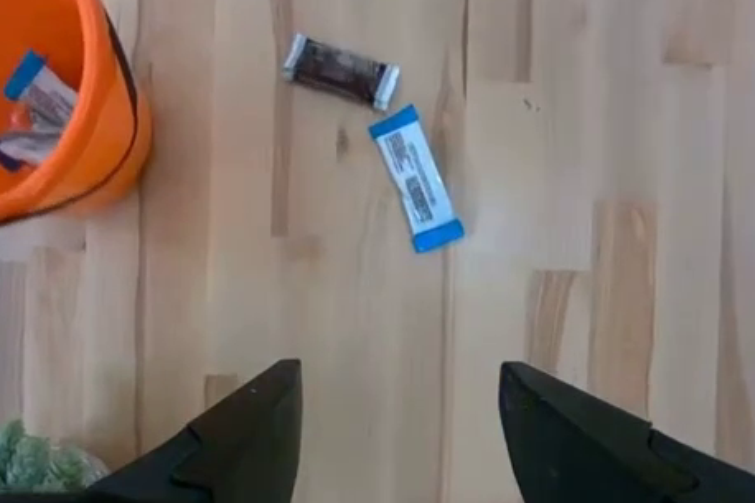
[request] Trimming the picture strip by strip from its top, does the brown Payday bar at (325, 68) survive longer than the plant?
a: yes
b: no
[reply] b
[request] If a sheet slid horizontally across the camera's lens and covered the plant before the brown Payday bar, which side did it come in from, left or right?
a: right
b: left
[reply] b
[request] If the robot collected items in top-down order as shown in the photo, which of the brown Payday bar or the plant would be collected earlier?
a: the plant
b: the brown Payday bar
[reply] b
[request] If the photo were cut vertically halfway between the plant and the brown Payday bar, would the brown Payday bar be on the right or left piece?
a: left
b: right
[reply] b
